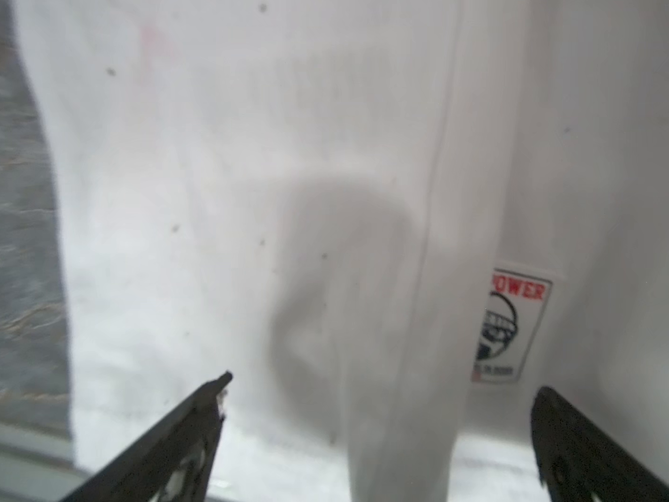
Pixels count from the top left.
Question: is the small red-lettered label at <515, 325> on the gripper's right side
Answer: yes

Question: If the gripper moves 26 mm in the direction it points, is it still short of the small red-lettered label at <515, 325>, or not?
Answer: no

